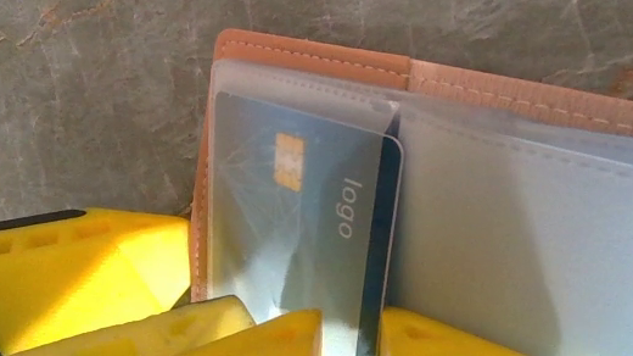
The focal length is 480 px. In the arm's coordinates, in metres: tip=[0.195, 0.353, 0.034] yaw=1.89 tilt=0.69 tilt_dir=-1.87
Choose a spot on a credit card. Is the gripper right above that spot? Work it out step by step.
Credit card: pixel (297, 217)
Going straight down, the gripper lands at: (360, 324)
Error right in the picture ≈ -0.016 m
Error up in the picture ≈ 0.020 m
Picture right, in the arm's axes = (cos(yaw), sin(yaw)) = (cos(1.89), sin(1.89)) = (-0.314, 0.949)
Picture up, in the arm's axes = (-sin(yaw), cos(yaw)) = (-0.949, -0.314)
Move = error right · picture right + error up · picture up = -0.016 · (-0.314, 0.949) + 0.020 · (-0.949, -0.314) = (-0.014, -0.021) m
New position = tip + move = (0.195, 0.353) + (-0.014, -0.021) = (0.181, 0.332) m
Distance to move = √((-0.014)² + (-0.021)²) = 0.025 m
Lined up (within 0.02 m)? 0.025 ≥ 0.02, so no
